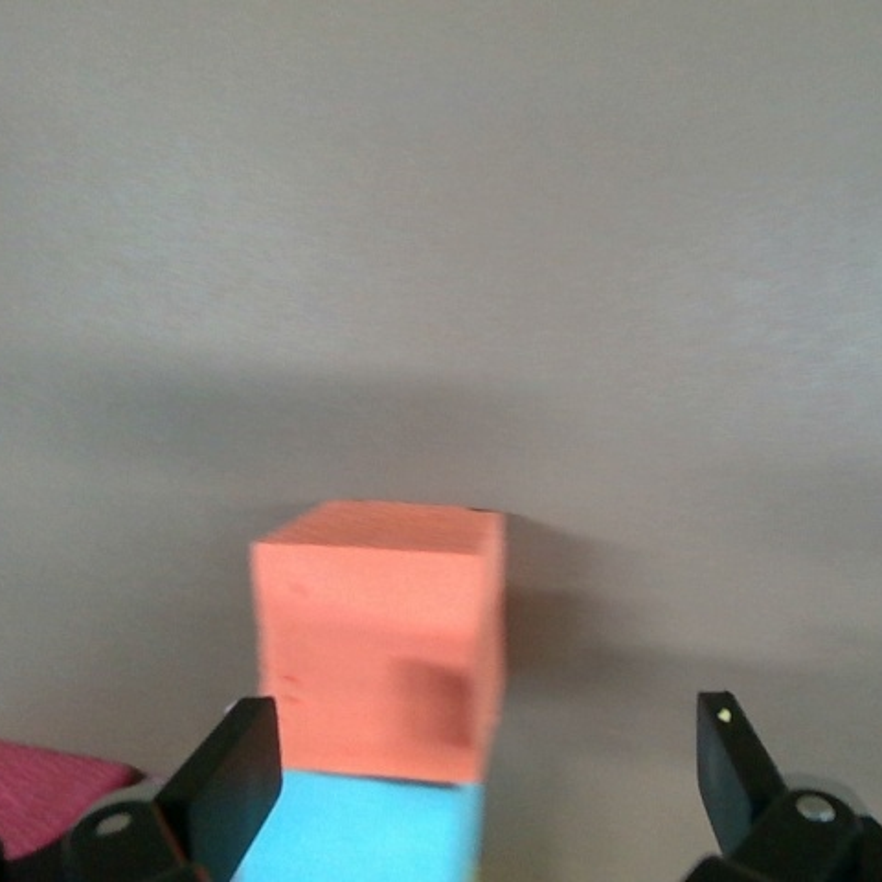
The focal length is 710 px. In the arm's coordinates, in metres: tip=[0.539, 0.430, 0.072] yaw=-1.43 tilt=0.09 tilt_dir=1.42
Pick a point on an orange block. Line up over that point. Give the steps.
Orange block: pixel (379, 596)
Spot straight below the gripper: (522, 603)
Offset right in the image ≈ -0.029 m
Offset up in the image ≈ 0.022 m
Image right, in the arm's axes = (cos(yaw), sin(yaw)) = (cos(-1.43), sin(-1.43)) = (0.140, -0.990)
Image up, in the arm's axes = (-sin(yaw), cos(yaw)) = (0.990, 0.140)
Move = offset right * image right + offset up * image up = -0.029 * (0.140, -0.990) + 0.022 * (0.990, 0.140) = (0.018, 0.032) m
New position = tip + move = (0.539, 0.430) + (0.018, 0.032) = (0.557, 0.462) m
Length of the move = sqrt(0.018^2 + 0.032^2) = 0.037 m
Lined up before moving (within 0.02 m)? 0.037 >= 0.02, so no
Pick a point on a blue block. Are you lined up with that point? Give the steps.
Blue block: pixel (335, 827)
Spot straight below the gripper: (522, 603)
Offset right in the image ≈ -0.043 m
Offset up in the image ≈ -0.041 m
Image right, in the arm's axes = (cos(yaw), sin(yaw)) = (cos(-1.43), sin(-1.43)) = (0.140, -0.990)
Image up, in the arm's axes = (-sin(yaw), cos(yaw)) = (0.990, 0.140)
Move = offset right * image right + offset up * image up = -0.043 * (0.140, -0.990) + (-0.041) * (0.990, 0.140) = (-0.047, 0.037) m
New position = tip + move = (0.539, 0.430) + (-0.047, 0.037) = (0.492, 0.467) m
Length of the move = sqrt((-0.047)^2 + 0.037^2) = 0.060 m
Lined up (within 0.02 m)? 0.060 >= 0.02, so no
